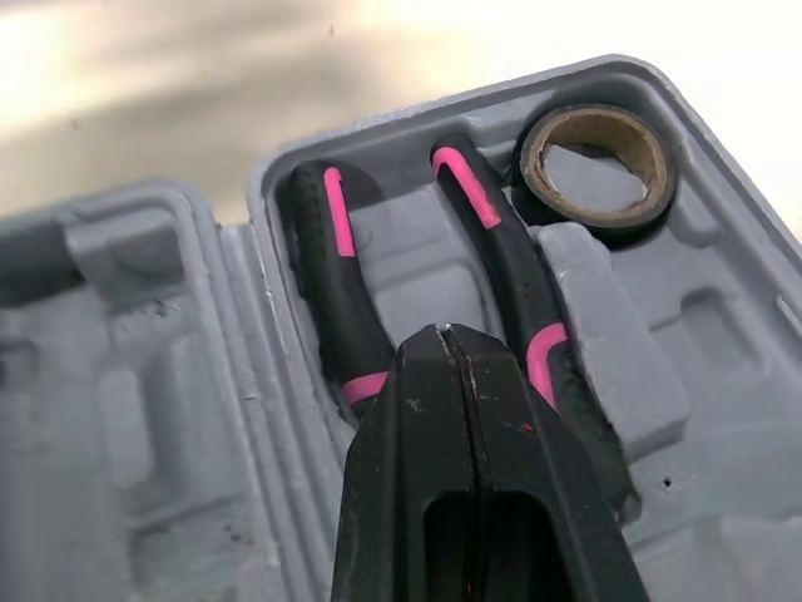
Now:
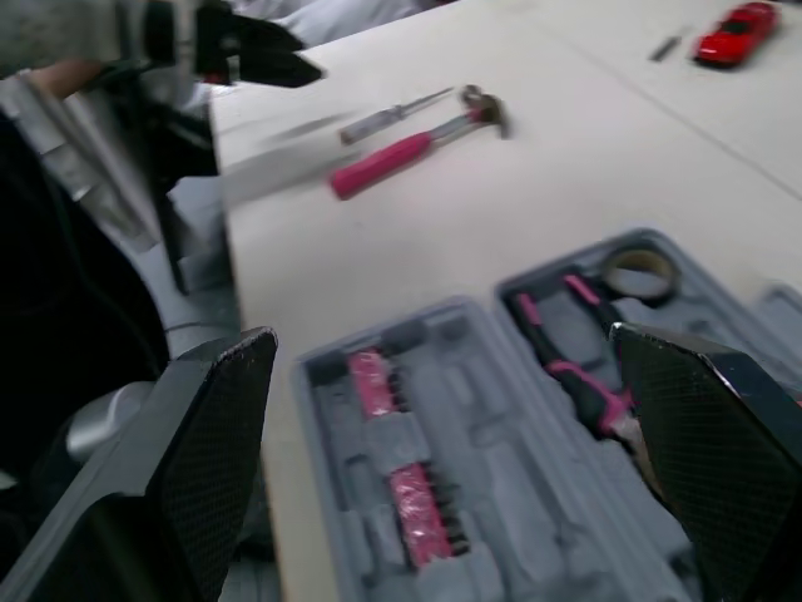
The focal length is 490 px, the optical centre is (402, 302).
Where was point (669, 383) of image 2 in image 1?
on the gripper
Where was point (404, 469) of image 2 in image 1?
out of view
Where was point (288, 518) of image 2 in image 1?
out of view
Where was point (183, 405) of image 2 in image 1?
on the gripper
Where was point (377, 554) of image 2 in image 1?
out of view
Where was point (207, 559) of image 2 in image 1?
on the gripper
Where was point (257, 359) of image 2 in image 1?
on the gripper
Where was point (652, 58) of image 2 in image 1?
out of view
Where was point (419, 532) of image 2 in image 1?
out of view
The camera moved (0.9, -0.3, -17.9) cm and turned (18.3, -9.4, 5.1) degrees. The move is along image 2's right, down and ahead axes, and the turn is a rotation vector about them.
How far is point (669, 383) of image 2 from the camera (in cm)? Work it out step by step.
Same point in image 1: it moves with the camera, so can't triangulate
Depth by eye ≈ 8.1 cm
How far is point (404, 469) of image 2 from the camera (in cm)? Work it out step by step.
Same point in image 1: out of view, so can't triangulate
Depth by eye ≈ 24.4 cm
